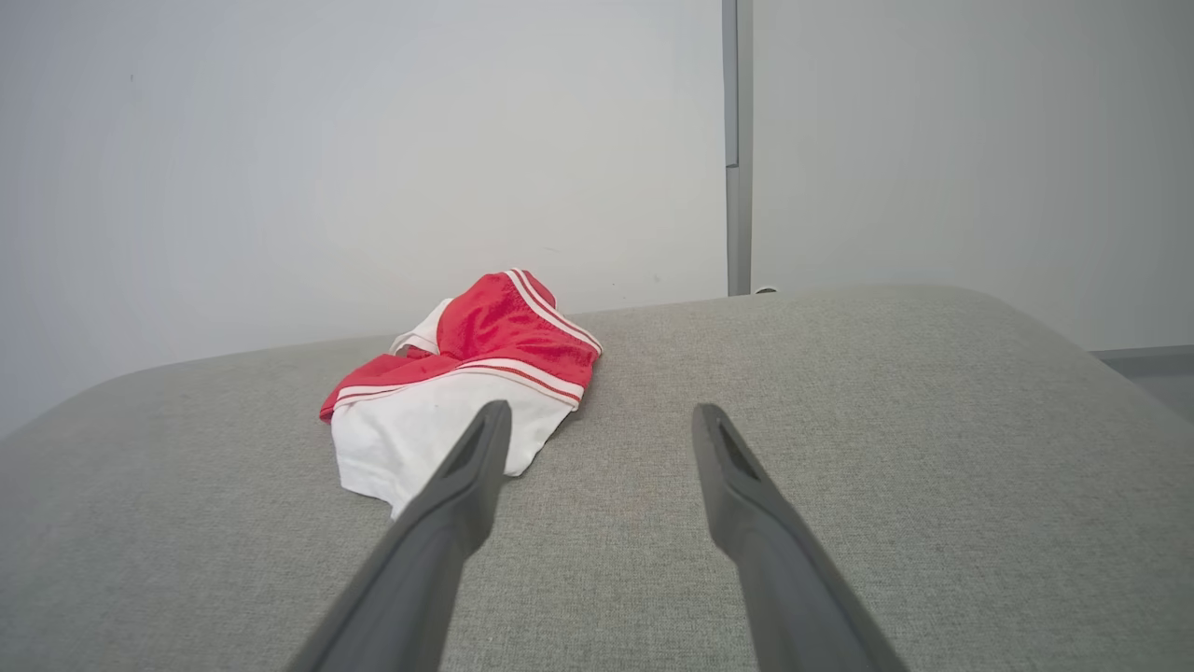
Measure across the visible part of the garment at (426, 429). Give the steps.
Real size: about 18.5 cm
Opposite edges: (348, 490), (569, 320)
Size in the image = sqrt((569 - 348)^2 + (490 - 320)^2) = 279 px
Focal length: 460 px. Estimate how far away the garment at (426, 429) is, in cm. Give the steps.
Distance = focal length * real size / size in the image = 460 * 18.5 / 279 = 30.5 cm
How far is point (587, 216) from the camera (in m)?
0.628
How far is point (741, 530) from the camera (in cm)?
7.9
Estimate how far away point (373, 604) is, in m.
0.061
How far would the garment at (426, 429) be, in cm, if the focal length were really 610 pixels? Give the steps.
Distance = focal length * real size / size in the image = 610 * 18.5 / 279 = 40.4 cm
